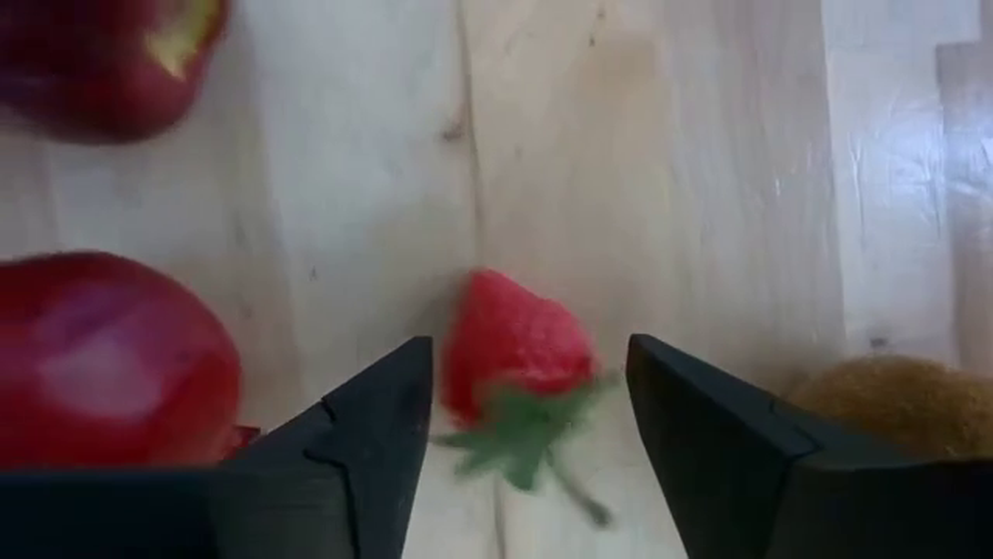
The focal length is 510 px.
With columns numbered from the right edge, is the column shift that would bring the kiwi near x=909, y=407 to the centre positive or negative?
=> Positive
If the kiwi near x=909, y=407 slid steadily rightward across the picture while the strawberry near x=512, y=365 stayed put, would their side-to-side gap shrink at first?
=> No
